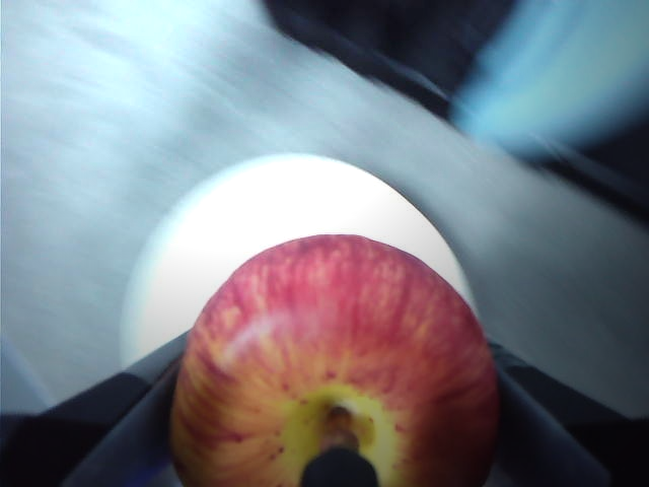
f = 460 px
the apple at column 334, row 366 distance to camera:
7.9 cm
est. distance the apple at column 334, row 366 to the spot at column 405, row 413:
1.6 cm
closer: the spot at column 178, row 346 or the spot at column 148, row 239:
the spot at column 178, row 346
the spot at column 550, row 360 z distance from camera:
24.8 cm
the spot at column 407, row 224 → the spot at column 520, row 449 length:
17.7 cm
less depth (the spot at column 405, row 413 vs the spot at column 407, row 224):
the spot at column 405, row 413
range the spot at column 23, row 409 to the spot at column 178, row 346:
28.3 cm
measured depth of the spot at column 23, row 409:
31.2 cm
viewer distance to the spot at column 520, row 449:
9.2 cm
